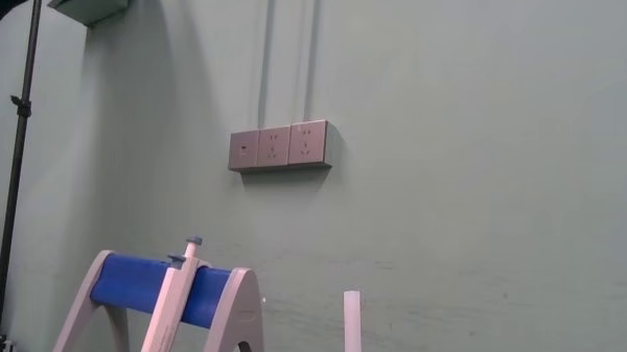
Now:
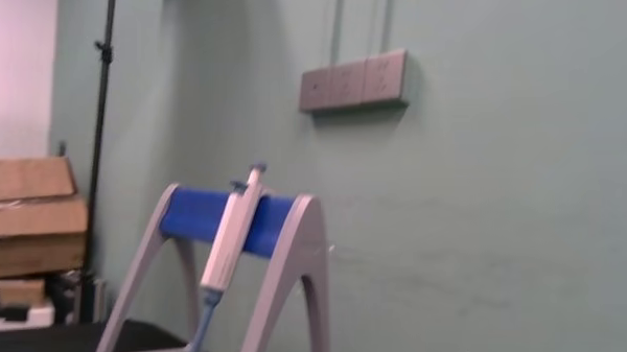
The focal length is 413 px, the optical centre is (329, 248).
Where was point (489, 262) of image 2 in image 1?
[409, 310]
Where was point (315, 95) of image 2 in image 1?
[243, 155]
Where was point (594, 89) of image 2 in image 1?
[482, 161]
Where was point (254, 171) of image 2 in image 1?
[190, 245]
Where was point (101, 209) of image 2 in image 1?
[11, 263]
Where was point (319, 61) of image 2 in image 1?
[247, 123]
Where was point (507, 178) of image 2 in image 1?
[419, 234]
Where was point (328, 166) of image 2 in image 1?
[258, 222]
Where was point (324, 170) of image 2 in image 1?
[254, 226]
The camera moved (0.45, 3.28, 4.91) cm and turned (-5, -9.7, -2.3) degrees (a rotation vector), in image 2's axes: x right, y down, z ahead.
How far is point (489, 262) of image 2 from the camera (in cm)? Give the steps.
Match in image 1: (409, 310)
Lens distortion: small
With the camera's turn undone = (409, 310) rotated by (5, 9.7, 2.3) degrees = (482, 280)
Parallax in y = 280 - 262 = 18 px
Pixels from centre = 280 - 248 = 32 px
Depth = (focal length · move down - pixels from centre · move ahead) / parallax = (413 · 3.28 - 32 · 4.91) / 18 = (1354.64 - 157.12) / 18 = 1197.52 / 18 = 66.5 cm
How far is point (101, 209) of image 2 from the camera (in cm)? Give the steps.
Match in image 1: (11, 263)
Lens distortion: small
With the camera's turn undone = (11, 263) rotated by (5, 9.7, 2.3) degrees = (110, 217)
Parallax in x = 110 - 101 = 9 px, too small to triangulate
Depth ≈ 176.3 cm
